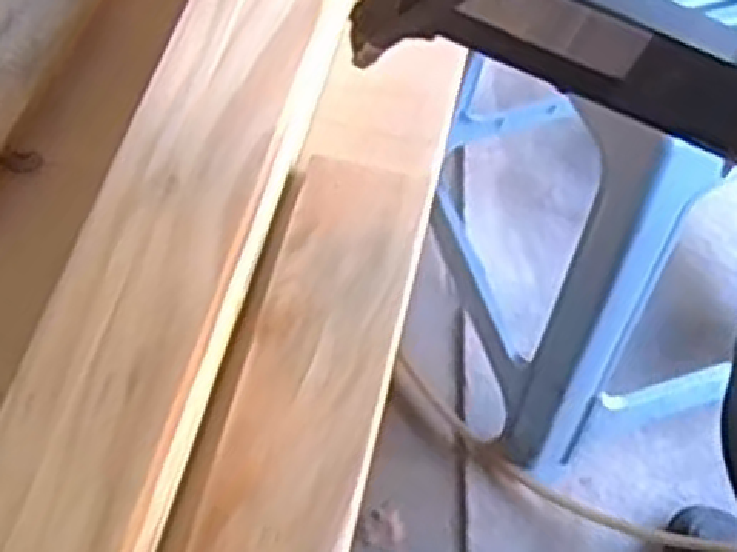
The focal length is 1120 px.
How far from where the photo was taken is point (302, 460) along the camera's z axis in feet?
1.503

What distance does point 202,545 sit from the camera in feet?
1.458

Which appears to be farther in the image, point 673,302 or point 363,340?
point 673,302

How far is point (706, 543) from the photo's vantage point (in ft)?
3.391

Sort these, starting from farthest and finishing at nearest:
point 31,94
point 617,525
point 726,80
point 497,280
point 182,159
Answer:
point 497,280
point 617,525
point 31,94
point 182,159
point 726,80

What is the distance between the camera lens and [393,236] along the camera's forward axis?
52.2 centimetres

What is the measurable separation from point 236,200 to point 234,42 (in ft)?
0.281

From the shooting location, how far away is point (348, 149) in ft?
1.854

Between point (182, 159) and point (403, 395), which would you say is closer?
point (182, 159)

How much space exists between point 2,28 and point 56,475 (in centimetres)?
27.8

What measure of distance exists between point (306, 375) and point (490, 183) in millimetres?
803

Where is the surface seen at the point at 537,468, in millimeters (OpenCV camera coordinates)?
(166, 189, 1111)

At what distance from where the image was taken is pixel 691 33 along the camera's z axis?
1.339 feet

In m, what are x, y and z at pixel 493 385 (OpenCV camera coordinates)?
(0.127, 0.112, 1.157)

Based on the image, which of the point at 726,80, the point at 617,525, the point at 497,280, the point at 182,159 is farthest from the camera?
the point at 497,280

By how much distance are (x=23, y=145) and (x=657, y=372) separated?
30.56 inches

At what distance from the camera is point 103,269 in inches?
17.81

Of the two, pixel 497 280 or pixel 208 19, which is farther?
pixel 497 280

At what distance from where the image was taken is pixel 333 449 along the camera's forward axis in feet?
1.512

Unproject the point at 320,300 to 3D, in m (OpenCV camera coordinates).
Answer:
(-0.021, 0.011, 0.497)

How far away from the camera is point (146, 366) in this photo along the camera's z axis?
0.438 metres

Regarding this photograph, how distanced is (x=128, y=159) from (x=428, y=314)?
77.3cm

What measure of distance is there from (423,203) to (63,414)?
198 millimetres
